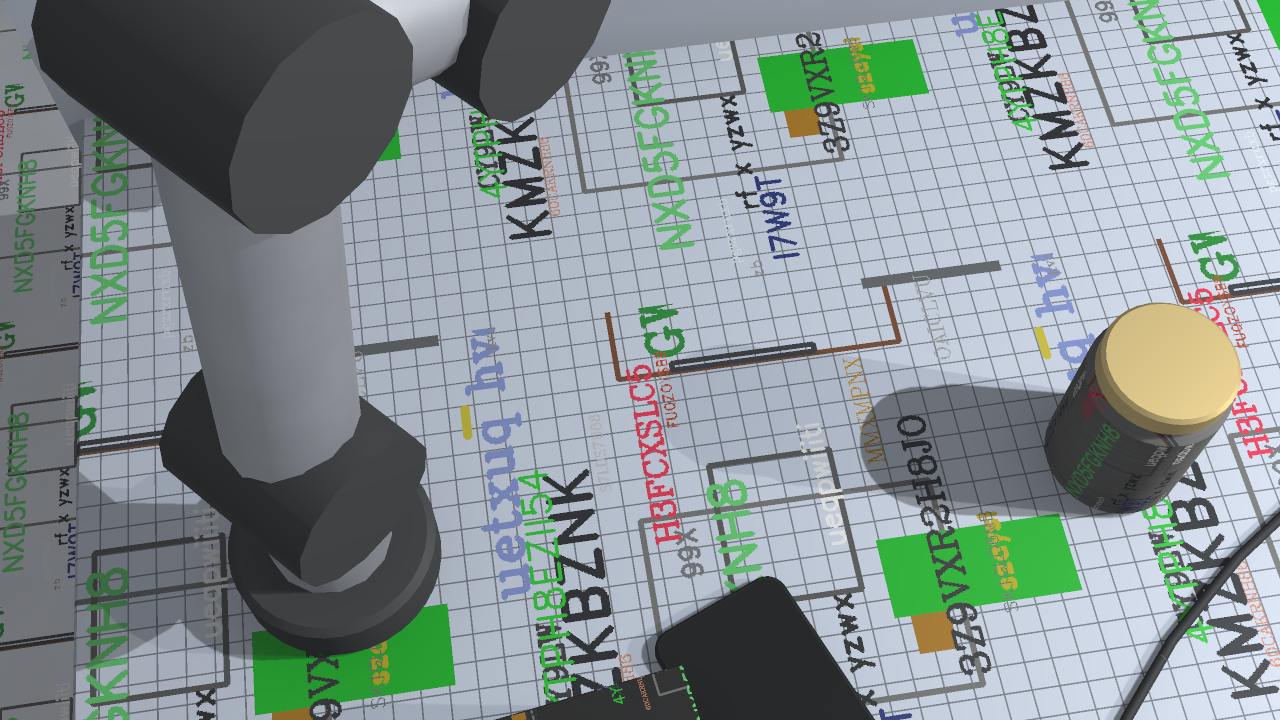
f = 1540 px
**Which is the far one, the jar @ <1142, 407> or point <322, 128>?
[a] the jar @ <1142, 407>
[b] point <322, 128>**
a

**What's nearer the camera in this picture, point <676, 305> or point <280, 619>?
[a] point <280, 619>
[b] point <676, 305>**
a

**Any idea how far the jar @ <1142, 407> is from point <680, 659>?
[a] 25.8 cm
[b] 5.4 cm
[c] 2.4 cm
[d] 11.8 cm**
a

**Let me know the depth of point <680, 659>.
[a] 40.8 cm
[b] 77.7 cm**
b

